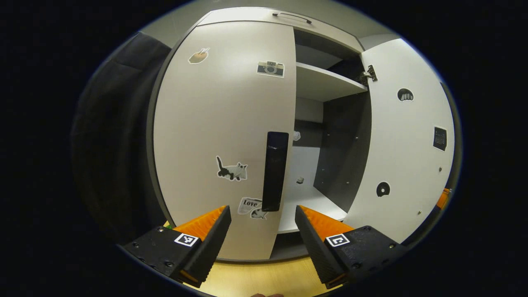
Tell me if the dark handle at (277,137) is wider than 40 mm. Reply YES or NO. NO.
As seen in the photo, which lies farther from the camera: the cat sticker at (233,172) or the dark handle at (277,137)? The cat sticker.
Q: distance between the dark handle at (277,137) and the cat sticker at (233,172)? About 95 mm.
